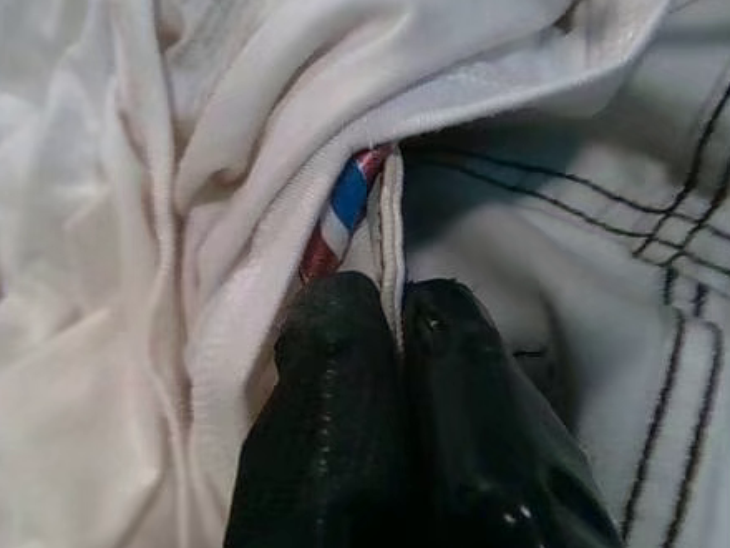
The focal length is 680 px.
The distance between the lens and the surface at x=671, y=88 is 0.118 meters.
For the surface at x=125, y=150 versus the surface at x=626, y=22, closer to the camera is the surface at x=626, y=22.
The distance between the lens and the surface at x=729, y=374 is 0.100 meters.
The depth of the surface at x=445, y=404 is 0.068 meters.
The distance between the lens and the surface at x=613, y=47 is 0.108 meters.
